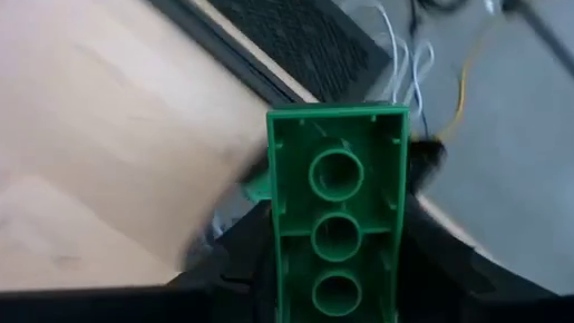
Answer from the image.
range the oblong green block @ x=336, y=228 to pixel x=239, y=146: 0.229 meters
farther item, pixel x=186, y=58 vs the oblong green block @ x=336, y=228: pixel x=186, y=58
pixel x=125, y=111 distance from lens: 0.288 meters
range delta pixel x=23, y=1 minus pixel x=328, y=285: 0.181 meters
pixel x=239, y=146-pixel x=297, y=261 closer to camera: pixel x=297, y=261
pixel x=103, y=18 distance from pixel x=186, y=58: 0.067 meters
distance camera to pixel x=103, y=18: 0.282 meters
